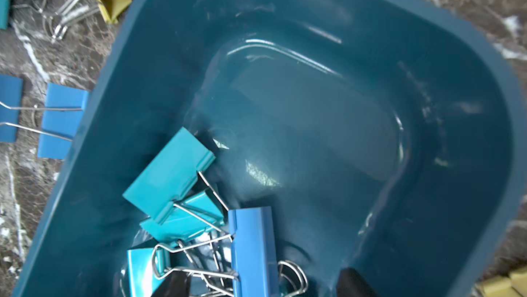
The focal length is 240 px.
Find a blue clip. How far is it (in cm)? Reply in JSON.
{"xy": [163, 183], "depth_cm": 14.4}
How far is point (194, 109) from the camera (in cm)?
16.7
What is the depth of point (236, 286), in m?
0.14
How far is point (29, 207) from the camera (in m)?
0.20
